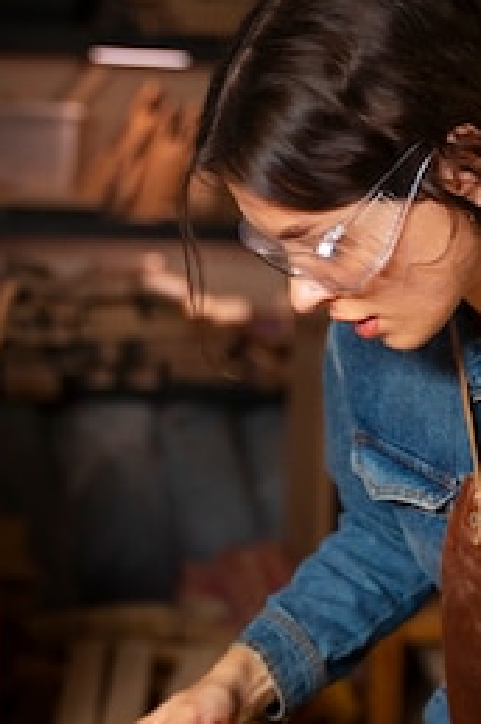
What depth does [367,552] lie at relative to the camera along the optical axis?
2658 millimetres

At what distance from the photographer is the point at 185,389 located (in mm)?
8634

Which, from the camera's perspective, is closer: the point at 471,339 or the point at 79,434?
the point at 471,339

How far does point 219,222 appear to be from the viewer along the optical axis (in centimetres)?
843

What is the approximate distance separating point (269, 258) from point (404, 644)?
5.25 metres

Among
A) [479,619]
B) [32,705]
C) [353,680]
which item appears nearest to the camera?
[479,619]

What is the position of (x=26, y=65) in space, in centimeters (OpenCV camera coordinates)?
(-97, -134, 875)

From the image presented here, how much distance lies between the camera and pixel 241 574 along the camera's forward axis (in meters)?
7.73

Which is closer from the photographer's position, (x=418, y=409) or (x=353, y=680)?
(x=418, y=409)

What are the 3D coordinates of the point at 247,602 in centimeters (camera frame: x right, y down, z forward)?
(3, 97, 749)

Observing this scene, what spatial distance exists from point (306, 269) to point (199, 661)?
3.80 m

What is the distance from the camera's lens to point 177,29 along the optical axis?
8169mm

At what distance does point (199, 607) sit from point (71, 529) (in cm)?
156

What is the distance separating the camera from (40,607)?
7973 millimetres

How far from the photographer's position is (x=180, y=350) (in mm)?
8383

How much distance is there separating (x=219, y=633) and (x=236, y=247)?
7.75 feet

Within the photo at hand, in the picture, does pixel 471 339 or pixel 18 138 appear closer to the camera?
pixel 471 339

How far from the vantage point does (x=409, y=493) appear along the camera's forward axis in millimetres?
2434

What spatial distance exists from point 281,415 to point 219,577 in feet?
3.95

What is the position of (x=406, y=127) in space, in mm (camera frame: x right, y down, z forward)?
(169, -237, 1920)

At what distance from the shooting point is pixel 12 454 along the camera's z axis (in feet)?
27.8

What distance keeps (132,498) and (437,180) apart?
6.77 metres

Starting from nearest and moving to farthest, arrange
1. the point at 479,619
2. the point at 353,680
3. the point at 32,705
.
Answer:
1. the point at 479,619
2. the point at 32,705
3. the point at 353,680
